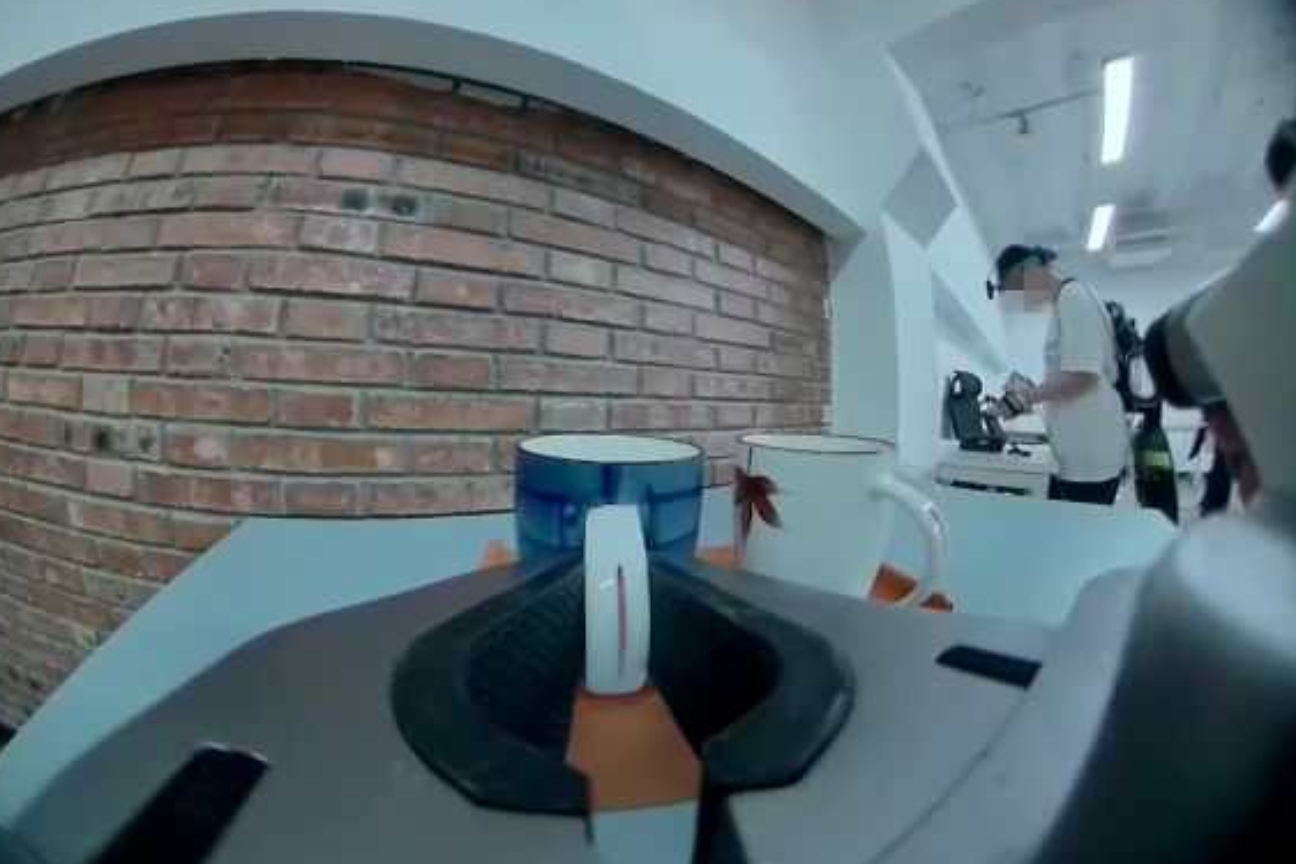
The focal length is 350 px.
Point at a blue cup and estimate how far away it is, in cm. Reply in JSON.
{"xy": [607, 489], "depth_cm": 11.0}
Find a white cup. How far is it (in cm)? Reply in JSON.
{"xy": [819, 510], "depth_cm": 12.1}
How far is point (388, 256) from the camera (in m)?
0.415
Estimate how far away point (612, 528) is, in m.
0.103
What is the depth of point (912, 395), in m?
0.779
